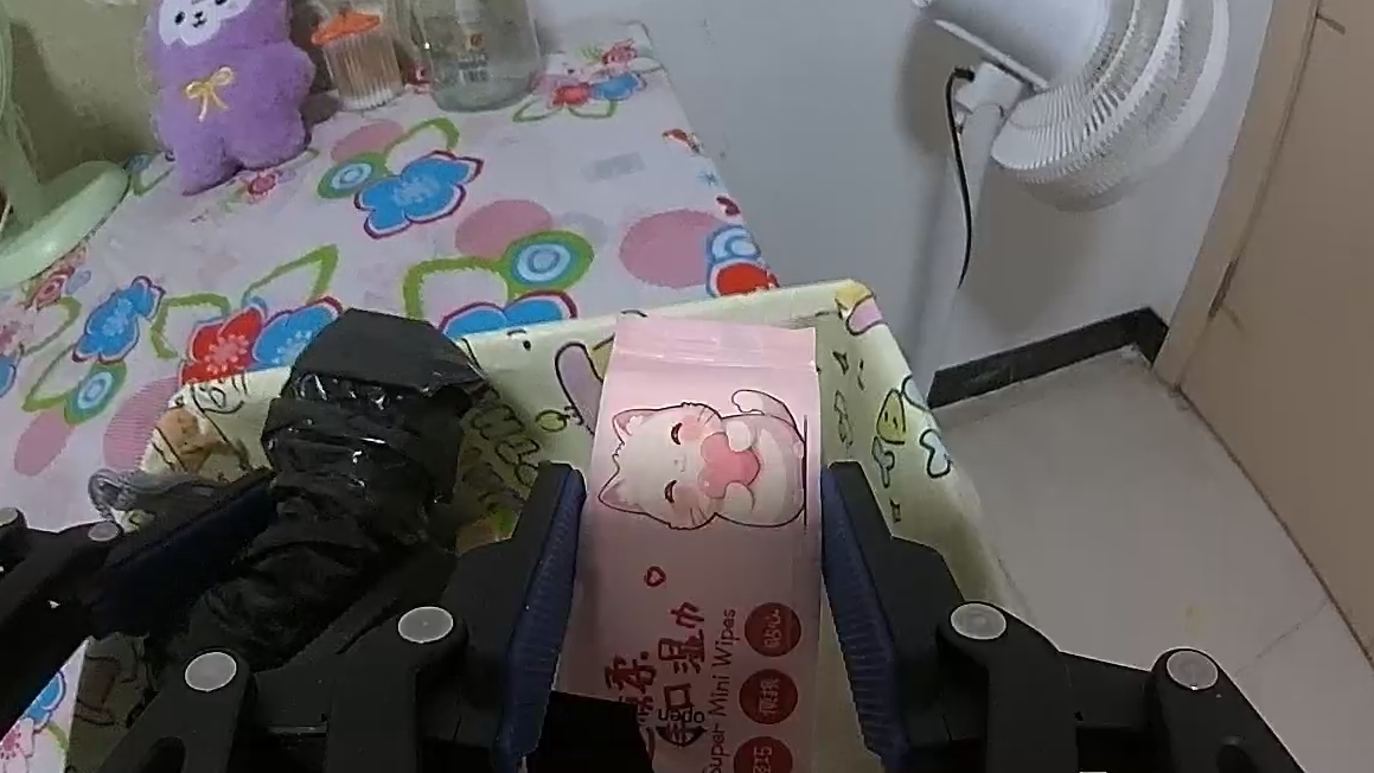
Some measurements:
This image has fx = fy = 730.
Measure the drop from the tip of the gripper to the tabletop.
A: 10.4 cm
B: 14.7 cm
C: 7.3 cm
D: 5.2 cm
A
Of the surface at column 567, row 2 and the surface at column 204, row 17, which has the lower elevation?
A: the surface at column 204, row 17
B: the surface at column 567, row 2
B
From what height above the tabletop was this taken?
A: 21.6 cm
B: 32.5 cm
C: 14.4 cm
A
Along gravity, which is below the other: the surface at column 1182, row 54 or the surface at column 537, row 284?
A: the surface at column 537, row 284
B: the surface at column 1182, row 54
A
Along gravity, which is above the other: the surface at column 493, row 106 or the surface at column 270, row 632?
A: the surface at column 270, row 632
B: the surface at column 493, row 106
A
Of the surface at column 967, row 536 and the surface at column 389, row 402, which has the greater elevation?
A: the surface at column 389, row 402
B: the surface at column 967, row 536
A
